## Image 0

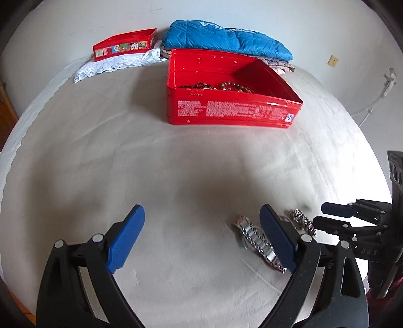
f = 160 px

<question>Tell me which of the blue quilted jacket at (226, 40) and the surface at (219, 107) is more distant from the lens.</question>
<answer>The blue quilted jacket at (226, 40).</answer>
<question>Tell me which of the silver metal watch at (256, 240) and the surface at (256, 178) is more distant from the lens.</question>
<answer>The surface at (256, 178).</answer>
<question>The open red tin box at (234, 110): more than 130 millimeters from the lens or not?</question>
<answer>Yes.</answer>
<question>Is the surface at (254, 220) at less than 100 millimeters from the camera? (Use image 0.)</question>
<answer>No.</answer>
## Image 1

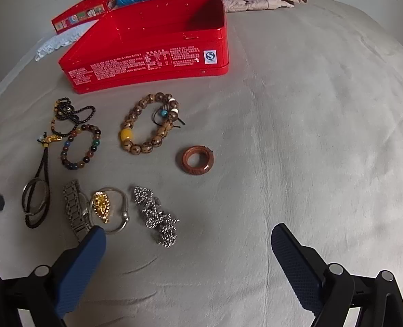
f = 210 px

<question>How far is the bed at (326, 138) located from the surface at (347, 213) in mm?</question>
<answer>81 millimeters.</answer>
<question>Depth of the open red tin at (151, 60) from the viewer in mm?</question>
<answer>243 millimeters.</answer>
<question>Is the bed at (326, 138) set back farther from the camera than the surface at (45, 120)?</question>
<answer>No.</answer>
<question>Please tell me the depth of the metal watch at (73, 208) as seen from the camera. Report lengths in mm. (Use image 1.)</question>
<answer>176 millimeters.</answer>
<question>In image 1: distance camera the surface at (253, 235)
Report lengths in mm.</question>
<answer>155 millimeters.</answer>
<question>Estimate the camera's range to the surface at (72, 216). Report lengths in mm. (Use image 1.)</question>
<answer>172 millimeters.</answer>
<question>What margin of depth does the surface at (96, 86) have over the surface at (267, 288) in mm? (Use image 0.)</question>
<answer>178 millimeters.</answer>
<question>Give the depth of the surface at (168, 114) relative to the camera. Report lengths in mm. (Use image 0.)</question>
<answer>234 millimeters.</answer>
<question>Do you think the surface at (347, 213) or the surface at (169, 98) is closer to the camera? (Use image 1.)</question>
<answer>The surface at (347, 213).</answer>
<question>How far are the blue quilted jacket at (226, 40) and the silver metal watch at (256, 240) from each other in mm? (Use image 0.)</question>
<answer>544 millimeters.</answer>
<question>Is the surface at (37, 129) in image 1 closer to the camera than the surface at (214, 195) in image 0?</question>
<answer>No.</answer>
